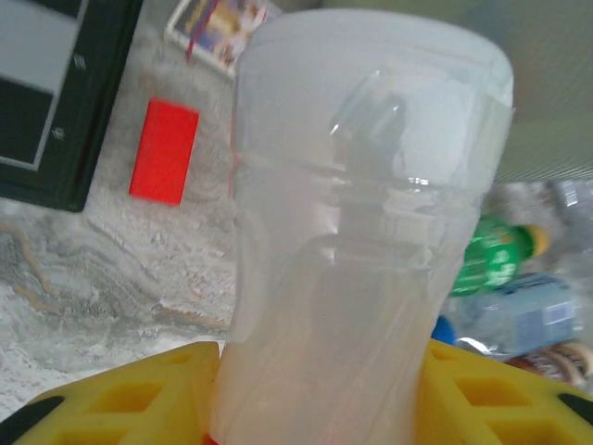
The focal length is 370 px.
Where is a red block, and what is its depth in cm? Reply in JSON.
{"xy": [164, 152], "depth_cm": 21.4}
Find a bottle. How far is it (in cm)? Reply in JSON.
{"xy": [362, 222], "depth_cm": 7.5}
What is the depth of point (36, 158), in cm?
18.2
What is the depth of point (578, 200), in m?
0.355
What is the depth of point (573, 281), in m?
0.395
